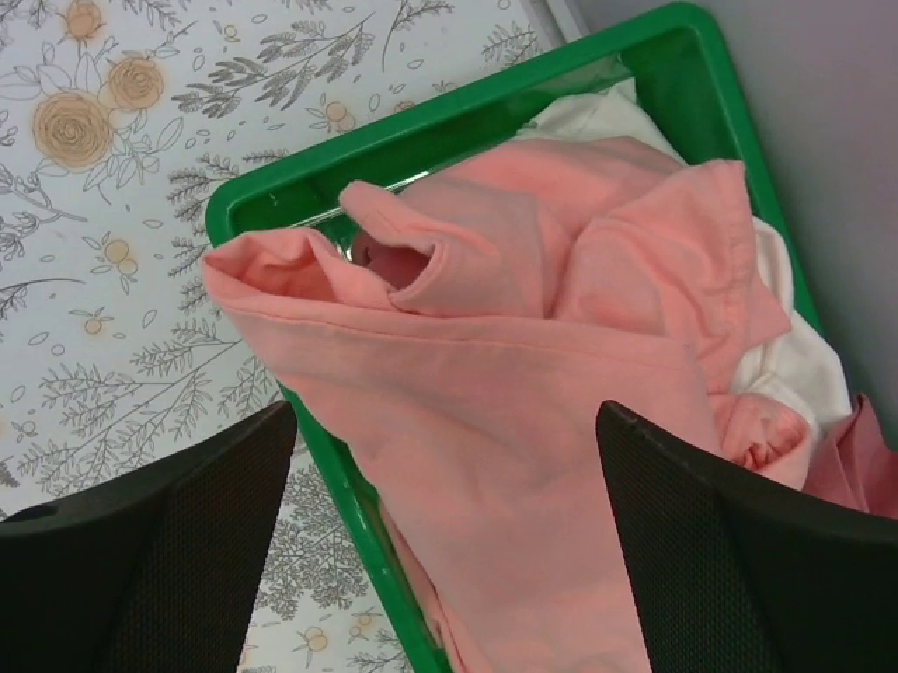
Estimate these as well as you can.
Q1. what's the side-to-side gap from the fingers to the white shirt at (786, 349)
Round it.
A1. Estimate: 0.16m right.

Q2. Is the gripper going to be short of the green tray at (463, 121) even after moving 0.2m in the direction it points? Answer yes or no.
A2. No

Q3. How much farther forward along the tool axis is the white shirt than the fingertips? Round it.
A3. Something like 0.08m.

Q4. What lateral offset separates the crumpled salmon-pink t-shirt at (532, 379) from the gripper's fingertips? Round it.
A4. Probably 0.03m right.

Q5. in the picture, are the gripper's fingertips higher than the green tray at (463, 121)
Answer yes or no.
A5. No.

